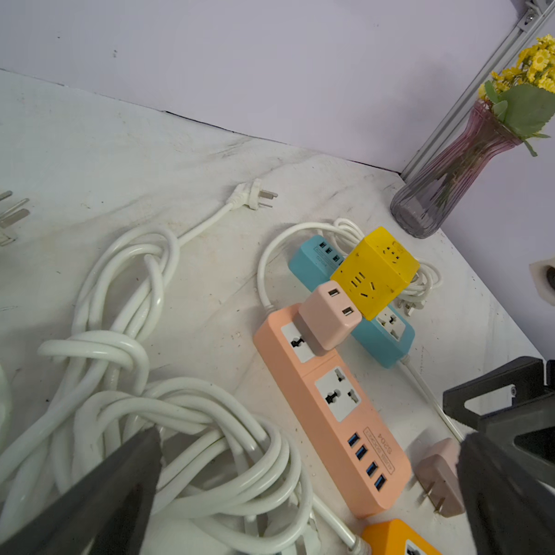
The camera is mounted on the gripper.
Seen from the camera, is the motion right or left when the hand shifts sideways from where the loose dusty-pink adapter is to where the long salmon-pink power strip is?
Left.
Which side edge of the image is the loose dusty-pink adapter not nearer to than the long salmon-pink power strip, left or right?
Left.
If the gripper is at the image centre, which way, left or right, must it move in the image to get away from the yellow cube socket?
Left.
Would someone who claims the yellow cube socket lies left of the image centre be mistaken?
Yes.
